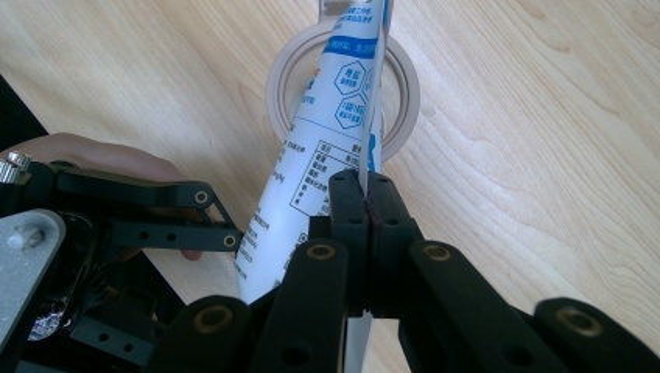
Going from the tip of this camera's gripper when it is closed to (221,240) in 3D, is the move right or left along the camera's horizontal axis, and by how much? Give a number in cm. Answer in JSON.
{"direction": "left", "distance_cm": 6.4}

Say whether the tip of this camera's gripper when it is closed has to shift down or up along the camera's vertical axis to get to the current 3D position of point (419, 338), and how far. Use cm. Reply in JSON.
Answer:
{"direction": "down", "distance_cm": 2.5}

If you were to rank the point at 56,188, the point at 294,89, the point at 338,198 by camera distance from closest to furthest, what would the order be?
1. the point at 338,198
2. the point at 56,188
3. the point at 294,89

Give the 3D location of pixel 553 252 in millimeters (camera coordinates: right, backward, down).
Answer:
(181, -271, 54)

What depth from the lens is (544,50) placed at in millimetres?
269

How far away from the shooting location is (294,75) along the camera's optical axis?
0.597 ft

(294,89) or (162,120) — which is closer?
(294,89)

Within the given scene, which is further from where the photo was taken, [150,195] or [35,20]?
[35,20]

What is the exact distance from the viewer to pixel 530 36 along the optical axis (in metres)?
0.268

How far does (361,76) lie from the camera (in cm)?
13.1

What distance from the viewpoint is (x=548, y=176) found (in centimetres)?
27.0

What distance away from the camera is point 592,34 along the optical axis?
26.9cm

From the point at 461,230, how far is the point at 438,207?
2.7 centimetres

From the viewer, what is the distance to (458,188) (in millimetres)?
268

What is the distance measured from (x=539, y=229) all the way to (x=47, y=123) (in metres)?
0.396

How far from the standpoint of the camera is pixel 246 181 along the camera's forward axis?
26.3 cm

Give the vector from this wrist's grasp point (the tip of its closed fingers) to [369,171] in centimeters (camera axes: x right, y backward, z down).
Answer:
(0.6, -1.2, -1.2)

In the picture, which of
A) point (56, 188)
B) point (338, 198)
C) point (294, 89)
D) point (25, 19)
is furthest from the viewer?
point (25, 19)

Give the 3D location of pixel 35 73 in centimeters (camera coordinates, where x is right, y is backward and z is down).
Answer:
(-22.6, -25.8, -8.7)

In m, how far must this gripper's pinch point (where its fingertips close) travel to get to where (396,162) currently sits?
0.162

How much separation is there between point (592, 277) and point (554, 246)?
0.133 ft

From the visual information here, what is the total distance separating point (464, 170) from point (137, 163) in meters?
0.228

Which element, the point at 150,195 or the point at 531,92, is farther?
the point at 531,92

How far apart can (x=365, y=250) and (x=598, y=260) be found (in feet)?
0.942

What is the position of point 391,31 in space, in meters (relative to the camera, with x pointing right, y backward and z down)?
(0.049, -0.265, -0.122)

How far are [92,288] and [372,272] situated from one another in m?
0.120

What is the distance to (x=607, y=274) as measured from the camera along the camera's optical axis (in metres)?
0.273
